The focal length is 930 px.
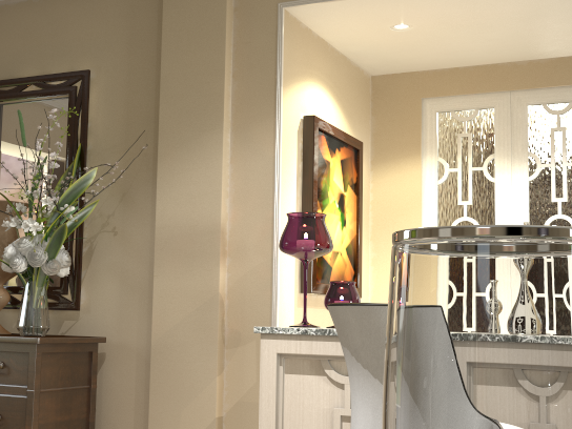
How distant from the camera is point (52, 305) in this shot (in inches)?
147

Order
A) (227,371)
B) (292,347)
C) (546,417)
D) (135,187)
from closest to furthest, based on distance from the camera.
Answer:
(546,417), (292,347), (227,371), (135,187)

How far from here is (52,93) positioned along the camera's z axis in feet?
12.6

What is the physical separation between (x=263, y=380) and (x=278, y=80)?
1.18m

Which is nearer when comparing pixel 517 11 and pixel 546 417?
pixel 546 417

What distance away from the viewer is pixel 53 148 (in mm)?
3864

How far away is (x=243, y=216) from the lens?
3480 millimetres

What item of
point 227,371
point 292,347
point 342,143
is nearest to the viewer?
point 292,347

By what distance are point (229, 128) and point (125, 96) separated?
51 cm

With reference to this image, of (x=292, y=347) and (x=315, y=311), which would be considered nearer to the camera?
(x=292, y=347)

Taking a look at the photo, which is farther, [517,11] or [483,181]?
[483,181]

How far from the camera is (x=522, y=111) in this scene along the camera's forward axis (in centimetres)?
422

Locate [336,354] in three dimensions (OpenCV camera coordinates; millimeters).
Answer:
(151, 420, 2809)

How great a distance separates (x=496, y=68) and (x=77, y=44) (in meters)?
1.87

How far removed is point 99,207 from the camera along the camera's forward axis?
374 centimetres

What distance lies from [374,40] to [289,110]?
2.02ft

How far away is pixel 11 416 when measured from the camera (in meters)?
3.26

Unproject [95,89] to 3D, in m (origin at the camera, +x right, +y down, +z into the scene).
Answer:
(-0.79, -0.52, 3.81)

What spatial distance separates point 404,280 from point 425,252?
41 mm

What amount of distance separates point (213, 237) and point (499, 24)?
141 cm

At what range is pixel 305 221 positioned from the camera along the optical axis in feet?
10.2

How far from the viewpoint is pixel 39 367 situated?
3249 millimetres

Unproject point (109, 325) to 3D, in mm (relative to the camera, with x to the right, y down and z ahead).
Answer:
(-699, 441, 3656)
